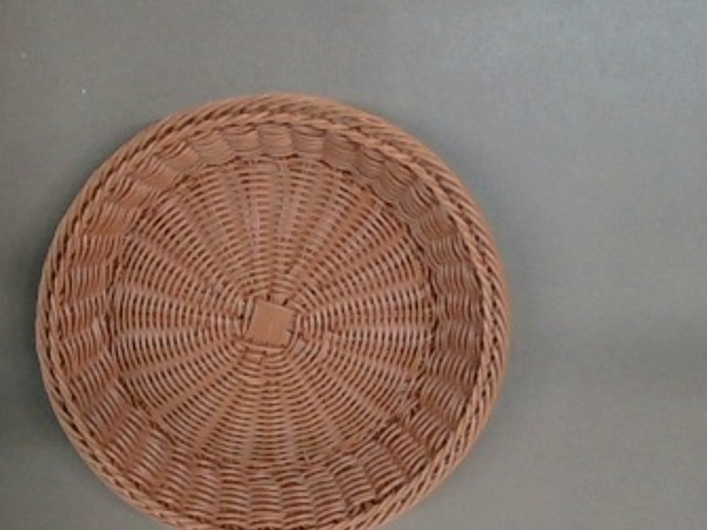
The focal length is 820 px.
Input: How far does the surface at 651,446 sit from the round reddish-brown wicker basket at pixel 273,319, in millimetres? Number only.
Output: 288
Input: please estimate depth for the surface at 634,427
(in millimetres) Number only.
Output: 605
Input: Give me the depth of the round reddish-brown wicker basket at pixel 273,319. (in millimetres) Number only.
Output: 547
Input: What depth does the camera see the surface at 64,252 at, in millimetres? Number only.
Output: 481
